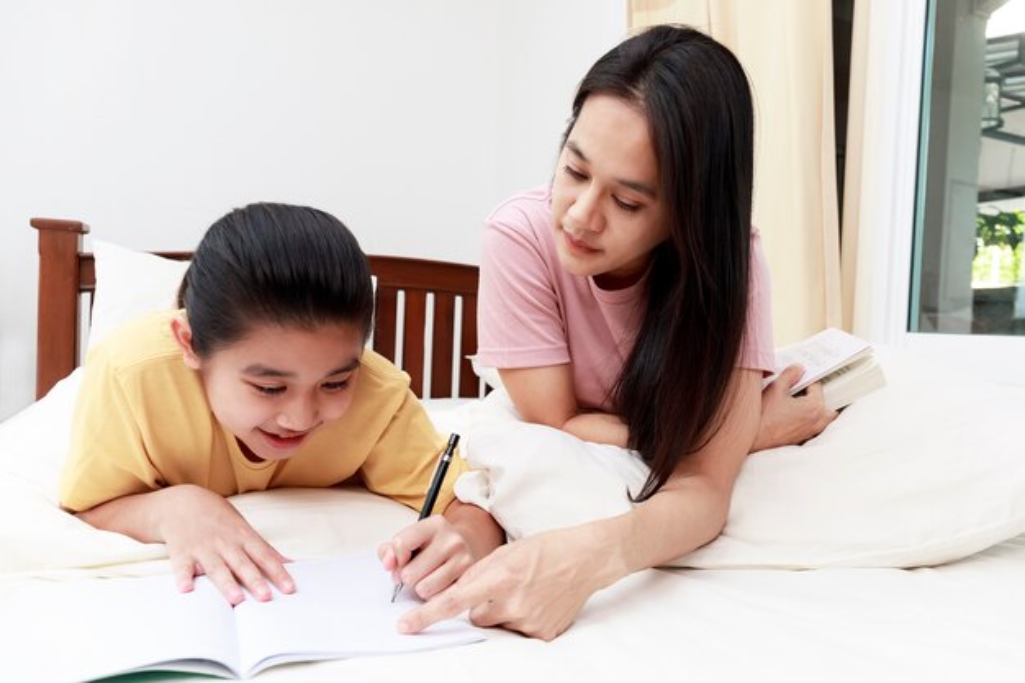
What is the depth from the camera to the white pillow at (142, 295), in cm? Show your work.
Edge pixels: (94, 241), (93, 347)
Real size across the line of sight ~ 22.8 cm
Size in the image = sqrt((94 - 93)**2 + (347 - 241)**2) = 106 px
Focal length ~ 820 px
Depth = focal length * real size / size in the image = 820 * 22.8 / 106 = 176.4 cm
